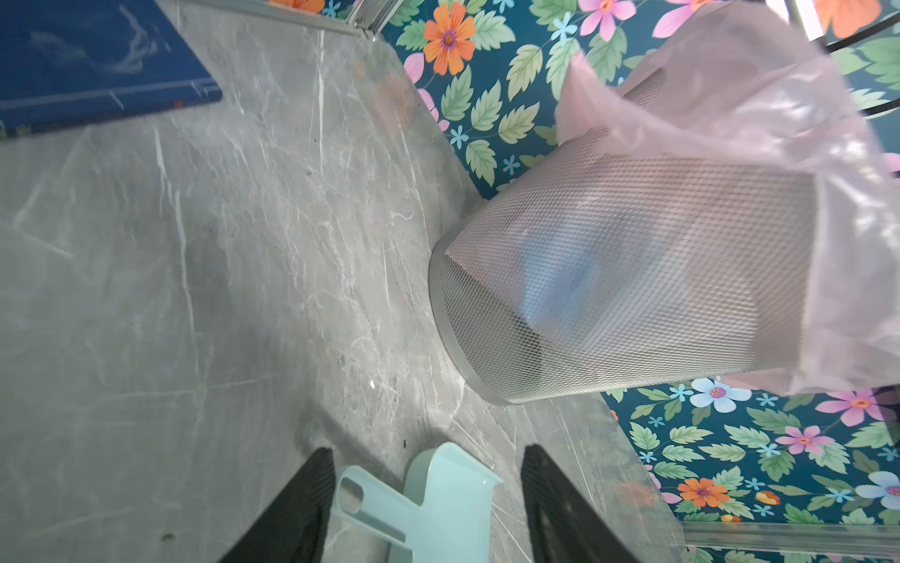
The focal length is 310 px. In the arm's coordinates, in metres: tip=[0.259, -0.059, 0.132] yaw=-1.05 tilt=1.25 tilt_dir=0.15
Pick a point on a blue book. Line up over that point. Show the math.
Blue book: pixel (95, 59)
Going straight down, the gripper lands at: (250, 493)
Error right in the image ~ -0.148 m
Error up in the image ~ 0.185 m
Image right, in the arm's axes = (cos(yaw), sin(yaw)) = (cos(-1.05), sin(-1.05)) = (0.498, -0.867)
Image up, in the arm's axes = (-sin(yaw), cos(yaw)) = (0.867, 0.498)
Move = error right * image right + error up * image up = -0.148 * (0.498, -0.867) + 0.185 * (0.867, 0.498) = (0.087, 0.220) m
Goal = tip + move = (0.259, -0.059) + (0.087, 0.220) = (0.346, 0.161) m
Distance to move = sqrt(0.087**2 + 0.220**2) = 0.237 m
Lined up already (within 0.02 m)? 0.237 >= 0.02, so no
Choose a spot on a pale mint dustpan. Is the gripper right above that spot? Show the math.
Pale mint dustpan: pixel (432, 521)
Going straight down, the gripper lands at: (250, 493)
Error right in the image ~ 0.131 m
Error up in the image ~ -0.012 m
Image right, in the arm's axes = (cos(yaw), sin(yaw)) = (cos(-1.05), sin(-1.05)) = (0.498, -0.867)
Image up, in the arm's axes = (-sin(yaw), cos(yaw)) = (0.867, 0.498)
Move = error right * image right + error up * image up = 0.131 * (0.498, -0.867) + (-0.012) * (0.867, 0.498) = (0.055, -0.120) m
Goal = tip + move = (0.259, -0.059) + (0.055, -0.120) = (0.314, -0.179) m
Distance to move = sqrt(0.055**2 + (-0.120)**2) = 0.132 m
Lined up (within 0.02 m)? 0.132 >= 0.02, so no
